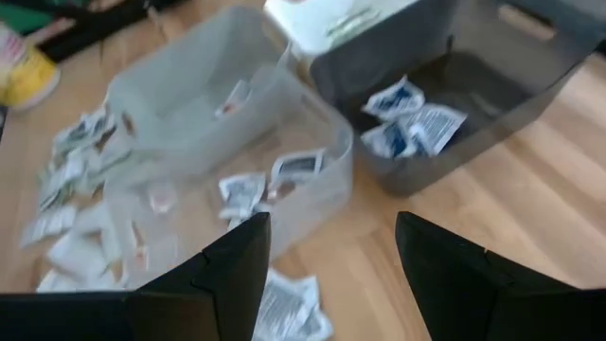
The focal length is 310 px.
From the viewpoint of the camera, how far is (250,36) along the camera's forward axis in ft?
1.299

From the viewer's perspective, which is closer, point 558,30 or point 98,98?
point 558,30

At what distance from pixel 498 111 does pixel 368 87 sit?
0.434 feet

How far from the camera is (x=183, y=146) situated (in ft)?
0.996

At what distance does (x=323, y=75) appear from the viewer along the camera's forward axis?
29.7 cm

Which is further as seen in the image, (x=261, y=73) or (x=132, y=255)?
(x=261, y=73)

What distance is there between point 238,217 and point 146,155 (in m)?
0.111

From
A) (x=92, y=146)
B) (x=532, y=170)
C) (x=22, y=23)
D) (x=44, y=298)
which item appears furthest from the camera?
(x=22, y=23)

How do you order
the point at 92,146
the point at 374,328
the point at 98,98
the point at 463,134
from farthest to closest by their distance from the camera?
the point at 98,98, the point at 92,146, the point at 463,134, the point at 374,328

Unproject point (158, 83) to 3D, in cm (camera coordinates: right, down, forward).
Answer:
(-18.9, -10.9, 38.4)

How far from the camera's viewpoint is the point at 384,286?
248 mm

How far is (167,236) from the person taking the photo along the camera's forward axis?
32.4 centimetres

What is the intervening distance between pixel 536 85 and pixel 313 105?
8.48 inches

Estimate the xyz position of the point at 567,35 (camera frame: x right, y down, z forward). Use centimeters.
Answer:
(20.9, -10.9, 24.6)

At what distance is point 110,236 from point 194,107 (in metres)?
0.188

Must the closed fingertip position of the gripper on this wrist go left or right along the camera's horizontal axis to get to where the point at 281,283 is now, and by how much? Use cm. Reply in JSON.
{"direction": "left", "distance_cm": 3.4}

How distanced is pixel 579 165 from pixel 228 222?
32.1 centimetres

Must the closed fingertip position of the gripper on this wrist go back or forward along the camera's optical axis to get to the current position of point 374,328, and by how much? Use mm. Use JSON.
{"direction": "forward", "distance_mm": 125}

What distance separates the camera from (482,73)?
0.328 meters

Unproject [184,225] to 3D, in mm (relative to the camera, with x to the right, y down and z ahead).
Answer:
(-132, 59, 326)

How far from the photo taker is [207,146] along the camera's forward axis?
1.053ft

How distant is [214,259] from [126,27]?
0.692 meters

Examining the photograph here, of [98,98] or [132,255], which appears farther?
[98,98]

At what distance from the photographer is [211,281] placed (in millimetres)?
61

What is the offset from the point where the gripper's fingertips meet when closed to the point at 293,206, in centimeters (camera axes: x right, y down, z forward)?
(-2.2, 0.9, 12.5)

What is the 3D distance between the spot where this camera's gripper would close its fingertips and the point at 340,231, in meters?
0.177

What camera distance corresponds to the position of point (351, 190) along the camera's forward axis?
0.295 metres
